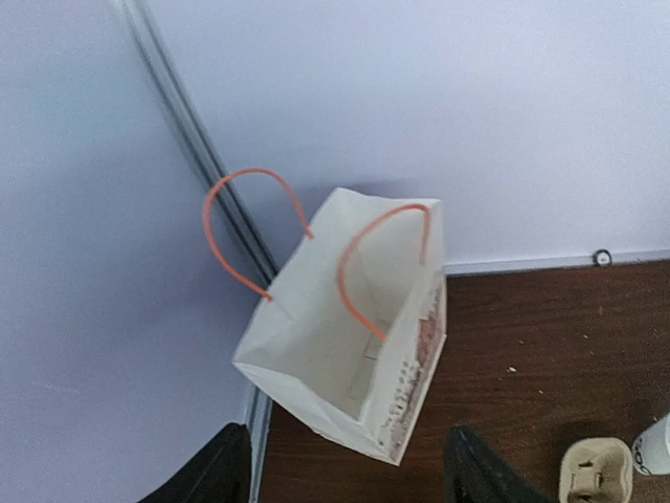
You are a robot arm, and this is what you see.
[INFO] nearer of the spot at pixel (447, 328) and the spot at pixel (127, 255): The spot at pixel (127, 255)
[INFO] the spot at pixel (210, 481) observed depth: 6.7 centimetres
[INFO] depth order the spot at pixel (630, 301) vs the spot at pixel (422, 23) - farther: The spot at pixel (630, 301)
